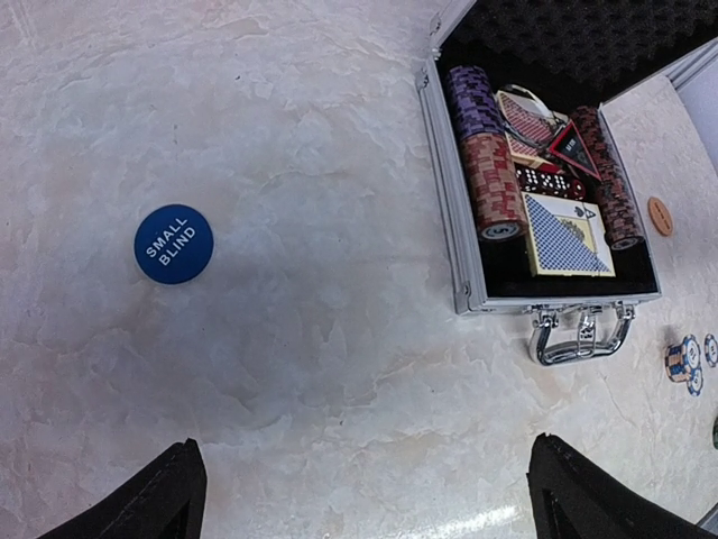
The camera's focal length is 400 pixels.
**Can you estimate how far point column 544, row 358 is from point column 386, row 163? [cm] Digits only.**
17.7

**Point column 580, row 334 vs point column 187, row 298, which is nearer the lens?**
point column 187, row 298

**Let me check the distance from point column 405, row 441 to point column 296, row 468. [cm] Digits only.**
6.5

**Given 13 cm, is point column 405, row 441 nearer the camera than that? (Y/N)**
N.

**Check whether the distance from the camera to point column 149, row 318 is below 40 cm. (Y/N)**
Y.

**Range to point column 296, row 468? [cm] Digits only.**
19.6

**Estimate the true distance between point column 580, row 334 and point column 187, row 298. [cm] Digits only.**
26.3

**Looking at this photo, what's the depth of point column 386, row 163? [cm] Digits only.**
27.5

